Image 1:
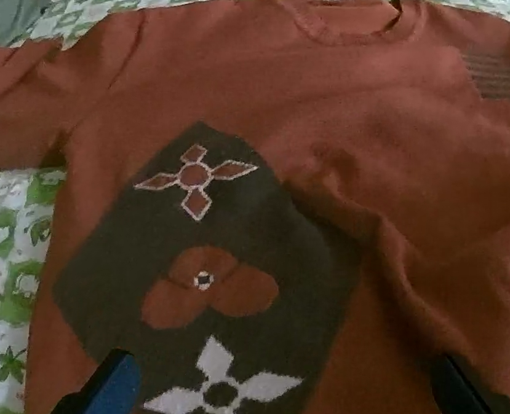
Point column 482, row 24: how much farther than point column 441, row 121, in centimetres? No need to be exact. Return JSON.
{"answer_cm": 9}
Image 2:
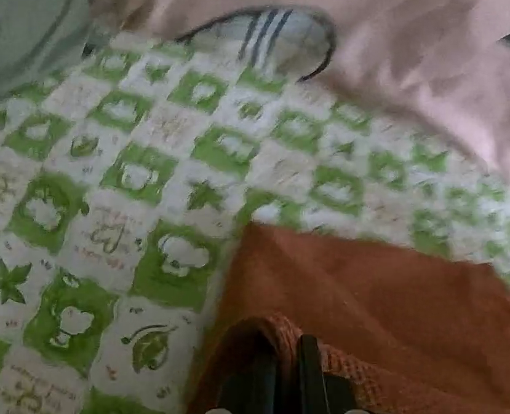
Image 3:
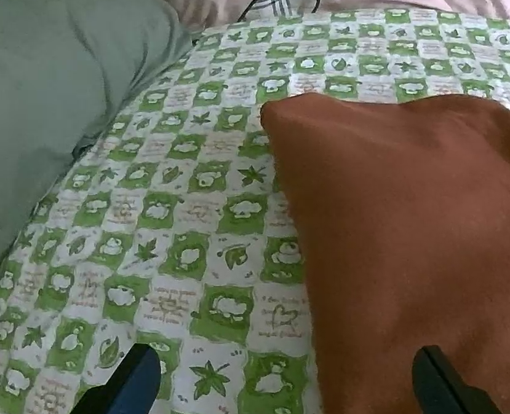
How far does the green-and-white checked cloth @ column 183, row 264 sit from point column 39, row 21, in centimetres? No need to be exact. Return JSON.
{"answer_cm": 38}
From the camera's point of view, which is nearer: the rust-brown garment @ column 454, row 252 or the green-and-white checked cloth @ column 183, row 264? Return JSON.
{"answer": "rust-brown garment"}
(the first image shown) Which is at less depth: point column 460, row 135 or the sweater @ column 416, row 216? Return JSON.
{"answer": "sweater @ column 416, row 216"}
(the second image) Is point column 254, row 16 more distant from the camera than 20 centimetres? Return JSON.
{"answer": true}
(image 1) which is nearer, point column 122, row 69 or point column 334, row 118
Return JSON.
{"answer": "point column 334, row 118"}
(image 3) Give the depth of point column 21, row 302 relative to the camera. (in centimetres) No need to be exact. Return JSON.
{"answer_cm": 29}
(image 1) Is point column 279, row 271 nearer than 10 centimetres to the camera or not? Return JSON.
{"answer": false}
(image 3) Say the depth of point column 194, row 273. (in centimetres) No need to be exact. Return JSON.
{"answer_cm": 28}
